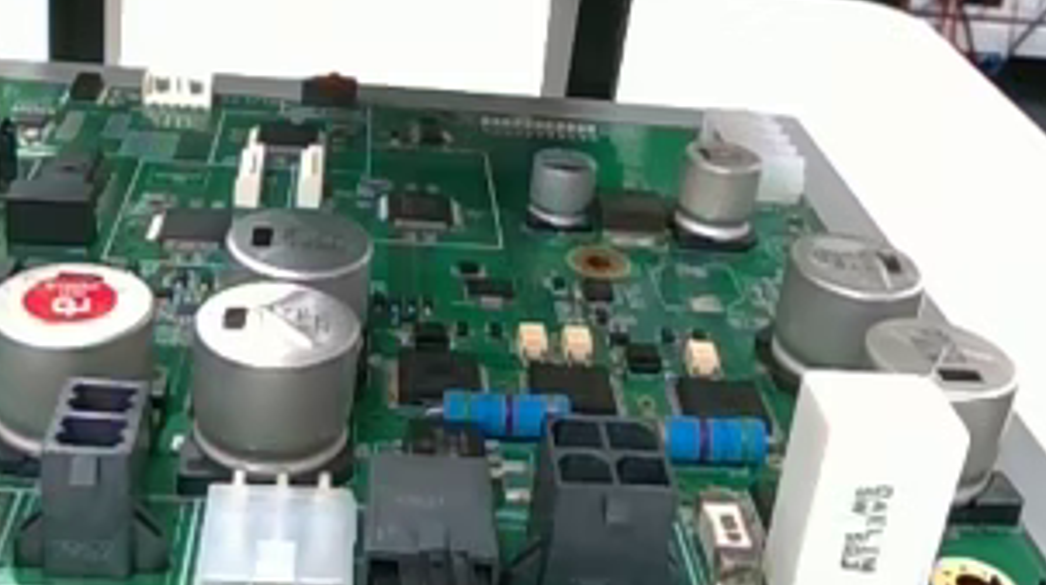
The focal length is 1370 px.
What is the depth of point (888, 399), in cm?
13.7
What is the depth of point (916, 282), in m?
0.181
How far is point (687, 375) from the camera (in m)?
0.184
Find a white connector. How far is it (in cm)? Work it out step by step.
Pixel: (282, 572)
Opposite edges: (194, 568), (353, 574)
Size in the image = √((353 − 194)² + (574 − 568)²) = 159 px
Actual size ≈ 1.5 cm
Distance = focal length × actual size ÷ size in the image = 1370 × 1.5 ÷ 159 = 12.9 cm
